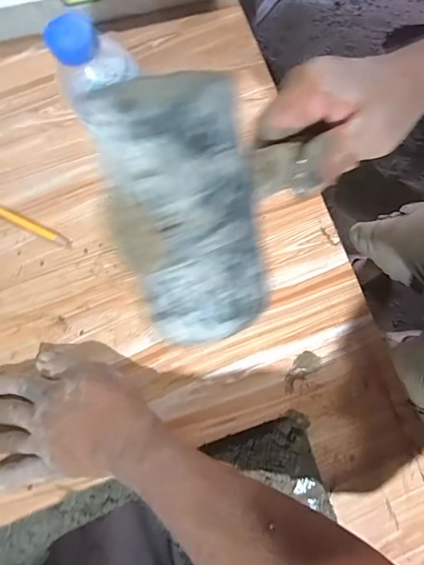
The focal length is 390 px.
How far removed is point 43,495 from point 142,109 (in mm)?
423

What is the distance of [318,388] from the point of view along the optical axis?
409mm

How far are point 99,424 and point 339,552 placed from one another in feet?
0.711

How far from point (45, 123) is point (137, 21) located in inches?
7.01

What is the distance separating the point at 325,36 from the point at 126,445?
5.128 ft

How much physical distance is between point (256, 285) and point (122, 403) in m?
0.255

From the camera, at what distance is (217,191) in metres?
0.149

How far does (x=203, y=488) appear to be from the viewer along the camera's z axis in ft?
1.053

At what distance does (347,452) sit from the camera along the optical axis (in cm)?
40.1

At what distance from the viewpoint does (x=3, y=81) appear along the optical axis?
48.8 centimetres

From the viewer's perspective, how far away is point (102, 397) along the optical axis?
1.293ft

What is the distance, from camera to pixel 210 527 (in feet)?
1.006

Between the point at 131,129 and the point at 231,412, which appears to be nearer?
the point at 131,129

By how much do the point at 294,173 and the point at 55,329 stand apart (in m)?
0.335

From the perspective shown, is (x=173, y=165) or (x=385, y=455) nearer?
(x=173, y=165)

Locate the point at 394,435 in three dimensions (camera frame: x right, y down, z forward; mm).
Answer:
(186, 146, 400)

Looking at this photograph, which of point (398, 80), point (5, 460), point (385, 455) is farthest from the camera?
point (5, 460)

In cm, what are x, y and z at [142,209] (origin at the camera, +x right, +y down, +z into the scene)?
(-2.5, -3.0, 14.8)

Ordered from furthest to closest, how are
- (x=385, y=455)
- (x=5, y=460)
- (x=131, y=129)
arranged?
(x=5, y=460) > (x=385, y=455) > (x=131, y=129)

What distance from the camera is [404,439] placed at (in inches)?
15.75

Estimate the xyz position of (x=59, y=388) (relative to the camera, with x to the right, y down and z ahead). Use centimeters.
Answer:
(-13.5, 8.9, 40.0)

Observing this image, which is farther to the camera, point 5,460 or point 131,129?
point 5,460

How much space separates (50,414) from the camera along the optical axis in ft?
1.302
